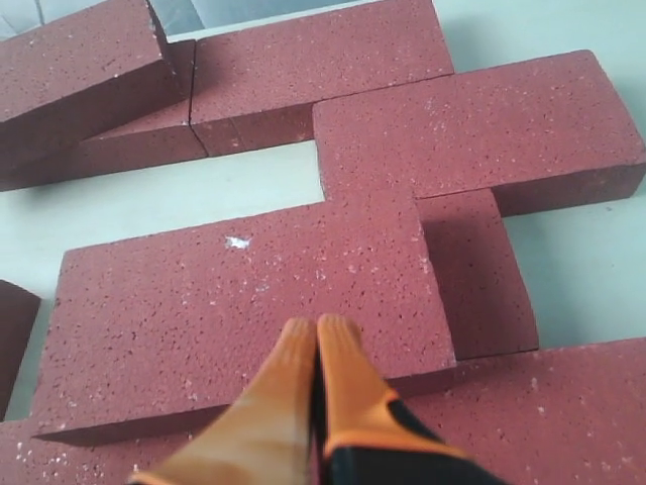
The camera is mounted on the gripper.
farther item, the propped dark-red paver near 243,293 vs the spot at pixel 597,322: spot at pixel 597,322
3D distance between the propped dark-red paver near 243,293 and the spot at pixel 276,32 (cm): 30.2
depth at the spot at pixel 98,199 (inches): 19.3
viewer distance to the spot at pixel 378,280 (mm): 286
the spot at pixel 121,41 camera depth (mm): 447
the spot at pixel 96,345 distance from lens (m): 0.297
